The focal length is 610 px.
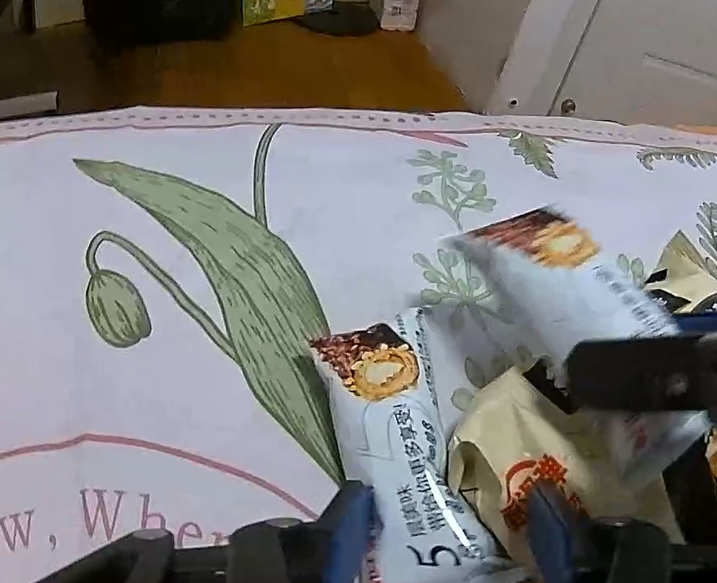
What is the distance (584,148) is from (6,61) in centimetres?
134.1

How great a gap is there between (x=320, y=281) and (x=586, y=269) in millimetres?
108

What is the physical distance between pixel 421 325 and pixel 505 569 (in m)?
0.080

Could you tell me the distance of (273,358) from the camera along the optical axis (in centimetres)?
21.1

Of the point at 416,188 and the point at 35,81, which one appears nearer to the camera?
the point at 416,188

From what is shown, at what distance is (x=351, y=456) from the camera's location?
16.8cm

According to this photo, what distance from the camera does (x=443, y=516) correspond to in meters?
0.149

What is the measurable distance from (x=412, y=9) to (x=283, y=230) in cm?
146.2

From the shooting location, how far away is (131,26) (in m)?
1.228

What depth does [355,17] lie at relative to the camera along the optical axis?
1.507 m

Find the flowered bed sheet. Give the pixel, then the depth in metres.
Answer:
[28, 241], 0.233 metres

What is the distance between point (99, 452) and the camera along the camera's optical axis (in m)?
0.175

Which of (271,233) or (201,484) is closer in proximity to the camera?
(201,484)

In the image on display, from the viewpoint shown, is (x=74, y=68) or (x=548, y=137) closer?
(x=548, y=137)

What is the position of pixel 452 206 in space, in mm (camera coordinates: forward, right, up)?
(285, 44, 41)

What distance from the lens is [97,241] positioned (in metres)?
0.237

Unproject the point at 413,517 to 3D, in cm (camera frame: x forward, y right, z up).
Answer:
(15.0, 1.3, -5.8)

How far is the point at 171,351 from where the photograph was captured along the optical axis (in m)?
0.206

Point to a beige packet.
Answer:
(518, 470)
